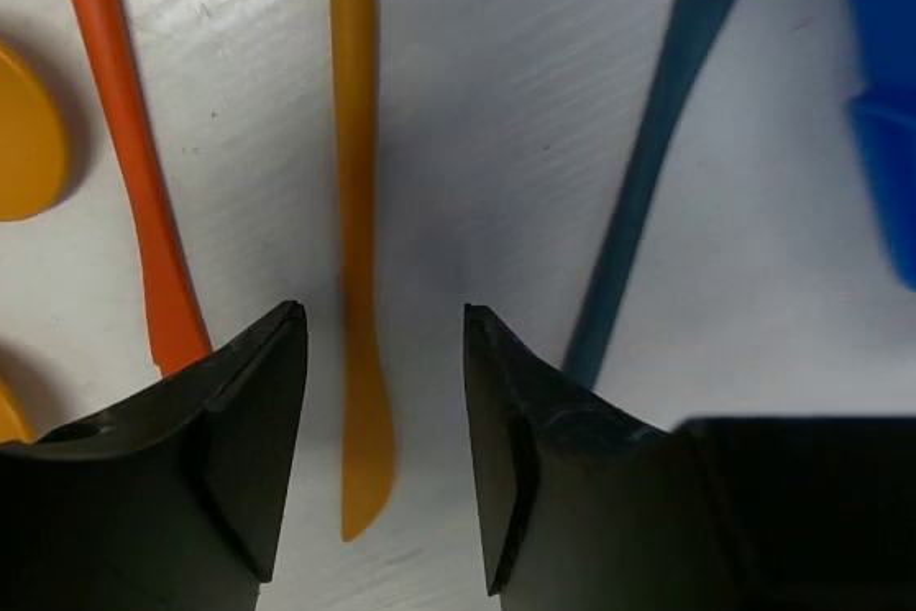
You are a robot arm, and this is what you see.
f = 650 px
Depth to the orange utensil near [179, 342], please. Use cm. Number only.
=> 15.3
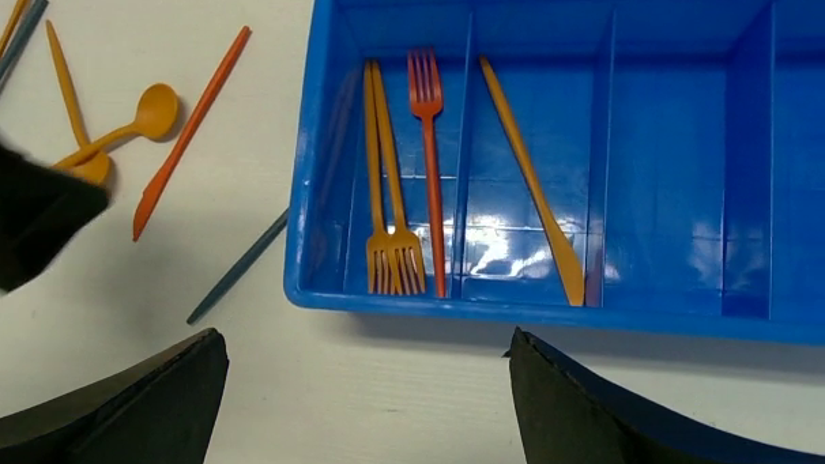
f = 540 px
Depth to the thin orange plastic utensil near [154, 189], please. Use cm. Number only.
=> 41.5
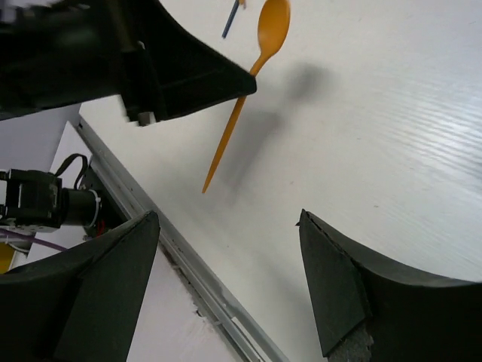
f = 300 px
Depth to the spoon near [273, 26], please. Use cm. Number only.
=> 22.3
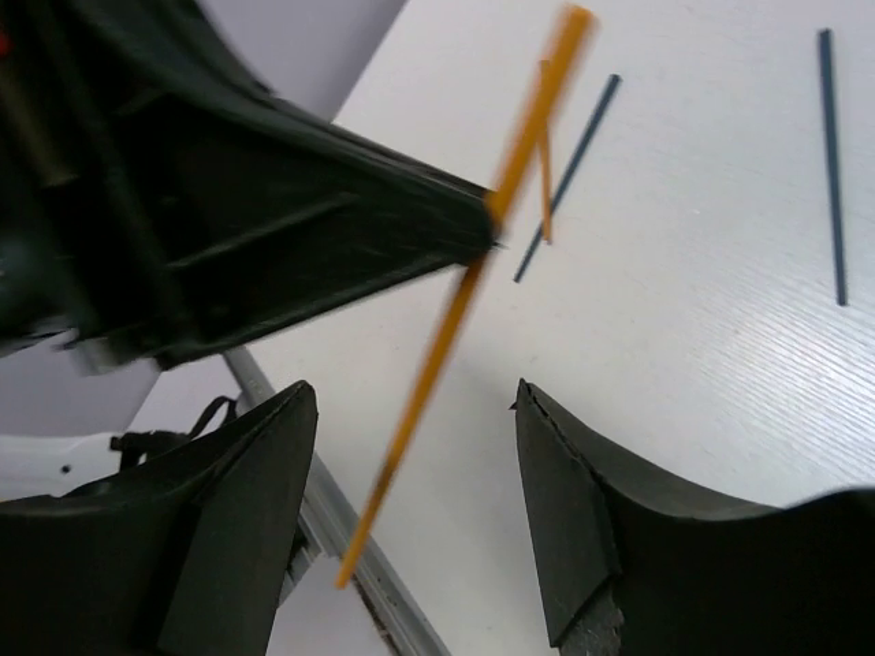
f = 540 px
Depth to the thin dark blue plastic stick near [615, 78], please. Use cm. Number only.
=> 43.8
